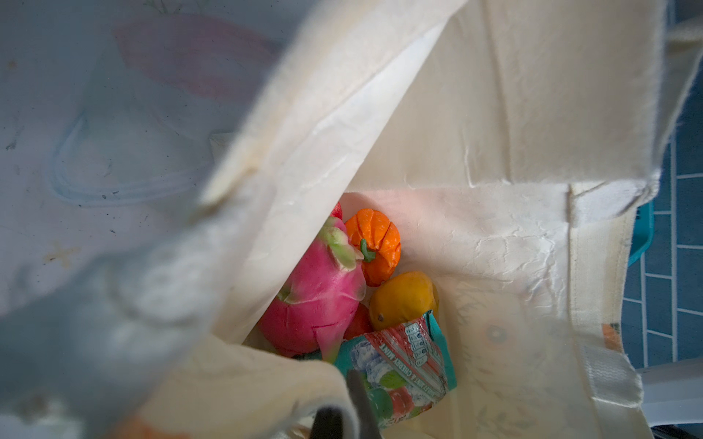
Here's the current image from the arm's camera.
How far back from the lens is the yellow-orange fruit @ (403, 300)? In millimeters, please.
Around 218 mm
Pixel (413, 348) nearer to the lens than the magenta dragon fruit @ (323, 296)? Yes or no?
No
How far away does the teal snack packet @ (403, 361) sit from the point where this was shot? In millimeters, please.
Around 203 mm
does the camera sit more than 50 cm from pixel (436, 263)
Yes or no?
No
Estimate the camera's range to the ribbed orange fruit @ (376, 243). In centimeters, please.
Around 21.8 cm
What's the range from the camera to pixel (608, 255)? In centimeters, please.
Around 19.1 cm
